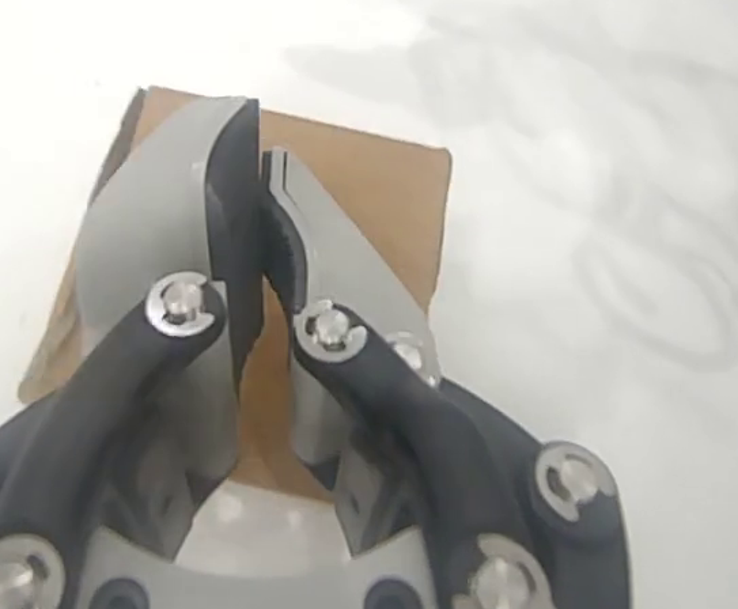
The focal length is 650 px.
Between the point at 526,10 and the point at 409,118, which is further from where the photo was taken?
the point at 526,10

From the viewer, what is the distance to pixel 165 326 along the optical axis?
0.086m

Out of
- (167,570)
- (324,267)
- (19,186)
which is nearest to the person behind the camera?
(167,570)

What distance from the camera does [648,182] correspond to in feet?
0.887

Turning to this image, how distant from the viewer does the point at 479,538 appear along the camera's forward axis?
0.073m

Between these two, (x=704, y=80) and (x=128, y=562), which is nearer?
(x=128, y=562)

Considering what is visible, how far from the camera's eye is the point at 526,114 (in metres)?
0.271

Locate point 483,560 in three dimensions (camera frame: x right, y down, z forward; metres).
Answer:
(0.011, 0.024, 0.071)

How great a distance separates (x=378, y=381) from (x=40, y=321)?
0.543 feet

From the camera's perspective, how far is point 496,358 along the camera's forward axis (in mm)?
237

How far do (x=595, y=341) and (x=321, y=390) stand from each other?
177 mm

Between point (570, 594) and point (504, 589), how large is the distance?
0.012 metres

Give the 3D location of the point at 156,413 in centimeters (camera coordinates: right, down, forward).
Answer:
(-2.7, 1.4, 8.4)

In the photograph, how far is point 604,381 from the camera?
0.241 m

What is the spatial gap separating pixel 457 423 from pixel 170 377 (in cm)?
3.6

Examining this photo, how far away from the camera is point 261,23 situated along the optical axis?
10.38 inches

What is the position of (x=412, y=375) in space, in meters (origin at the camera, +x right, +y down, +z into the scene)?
(0.005, 0.009, 0.089)

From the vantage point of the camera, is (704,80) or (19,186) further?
(704,80)

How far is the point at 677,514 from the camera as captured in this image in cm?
23.2

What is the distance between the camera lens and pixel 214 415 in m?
0.094

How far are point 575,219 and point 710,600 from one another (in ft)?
0.412

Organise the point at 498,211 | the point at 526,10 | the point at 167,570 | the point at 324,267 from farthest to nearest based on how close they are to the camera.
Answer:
the point at 526,10 > the point at 498,211 > the point at 324,267 > the point at 167,570

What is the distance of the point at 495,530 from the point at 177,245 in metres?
0.060
